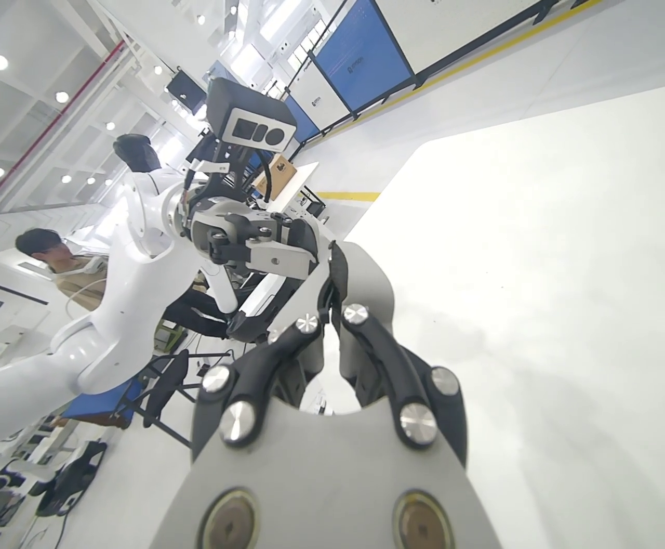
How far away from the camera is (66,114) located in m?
3.880

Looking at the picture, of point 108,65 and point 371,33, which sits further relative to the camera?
point 108,65

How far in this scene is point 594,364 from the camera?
20.0cm

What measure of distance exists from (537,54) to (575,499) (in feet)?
7.485

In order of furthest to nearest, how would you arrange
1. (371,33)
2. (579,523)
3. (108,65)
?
1. (108,65)
2. (371,33)
3. (579,523)

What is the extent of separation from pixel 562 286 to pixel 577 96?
5.018 feet

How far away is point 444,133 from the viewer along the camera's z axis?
177.0 centimetres

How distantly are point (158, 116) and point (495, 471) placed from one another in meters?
6.511

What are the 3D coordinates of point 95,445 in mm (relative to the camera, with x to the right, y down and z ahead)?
(-3372, 2579, 3194)

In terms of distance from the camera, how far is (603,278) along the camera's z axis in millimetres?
227

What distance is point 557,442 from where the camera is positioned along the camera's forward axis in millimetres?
189

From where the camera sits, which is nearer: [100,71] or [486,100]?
[486,100]

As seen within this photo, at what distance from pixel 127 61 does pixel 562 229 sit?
20.520 ft

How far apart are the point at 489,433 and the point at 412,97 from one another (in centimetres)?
309.4

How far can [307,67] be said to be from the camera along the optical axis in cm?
340.1

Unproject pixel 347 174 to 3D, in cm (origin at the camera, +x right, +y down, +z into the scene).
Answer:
(13.1, -98.8, 267.5)

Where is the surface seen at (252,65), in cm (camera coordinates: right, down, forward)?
(-172.0, -399.8, 474.2)

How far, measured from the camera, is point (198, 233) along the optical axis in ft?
0.657

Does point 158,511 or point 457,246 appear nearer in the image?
point 457,246

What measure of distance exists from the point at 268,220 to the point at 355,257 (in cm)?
12.3

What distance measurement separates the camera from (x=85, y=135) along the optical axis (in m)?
4.415

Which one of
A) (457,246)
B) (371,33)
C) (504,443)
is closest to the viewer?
(504,443)

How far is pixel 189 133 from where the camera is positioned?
4.703 m
